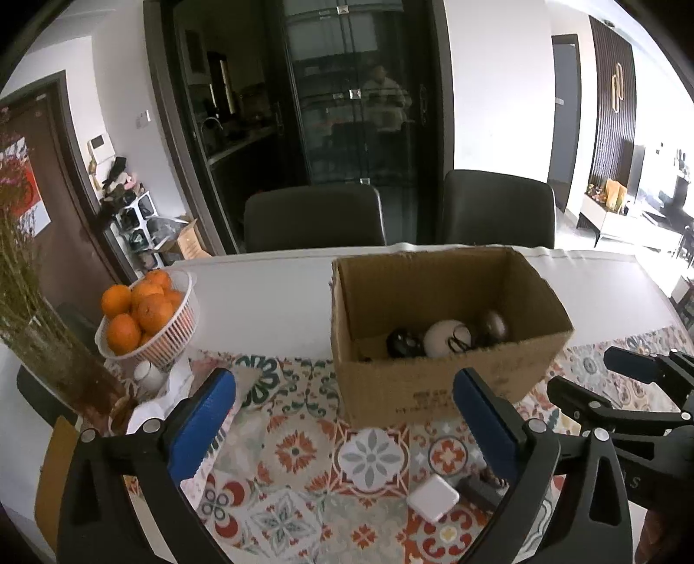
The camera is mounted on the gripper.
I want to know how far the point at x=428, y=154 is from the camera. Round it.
The point at x=428, y=154 sits about 1.2 meters away.
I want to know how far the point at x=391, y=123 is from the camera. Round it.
The point at x=391, y=123 sits about 1.1 meters away.
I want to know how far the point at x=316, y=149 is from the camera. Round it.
The point at x=316, y=149 sits about 1.3 meters away.
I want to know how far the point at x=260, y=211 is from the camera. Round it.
The point at x=260, y=211 sits about 0.6 meters away.
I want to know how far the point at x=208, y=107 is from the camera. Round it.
The point at x=208, y=107 sits about 2.1 meters away.
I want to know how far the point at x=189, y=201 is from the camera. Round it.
The point at x=189, y=201 sits about 1.4 meters away.
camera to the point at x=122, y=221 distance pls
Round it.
Roughly 1.3 meters from the viewpoint.
